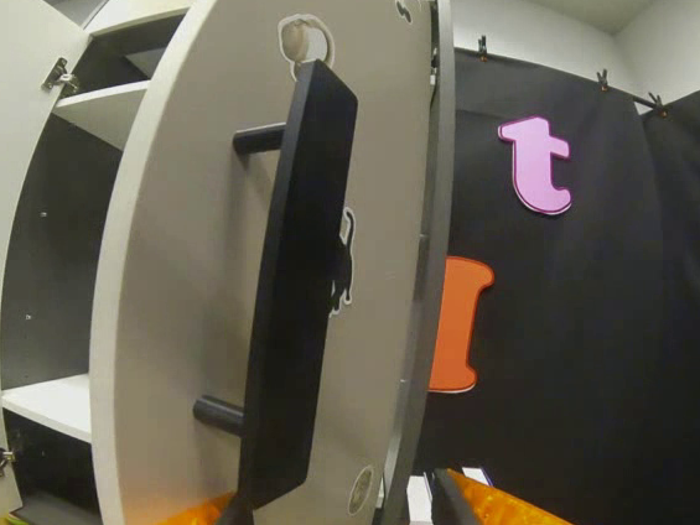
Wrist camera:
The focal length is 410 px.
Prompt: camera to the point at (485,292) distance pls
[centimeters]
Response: Depth: 83.6 centimeters.

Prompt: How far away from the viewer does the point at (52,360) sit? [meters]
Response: Its depth is about 0.466 meters.

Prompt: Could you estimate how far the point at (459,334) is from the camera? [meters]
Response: Around 0.808 meters.

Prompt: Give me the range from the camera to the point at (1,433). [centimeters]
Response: 31.9 centimeters.

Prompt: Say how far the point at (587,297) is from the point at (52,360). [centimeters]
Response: It's about 107.7 centimeters.

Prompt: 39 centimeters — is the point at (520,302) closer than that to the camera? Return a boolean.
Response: false

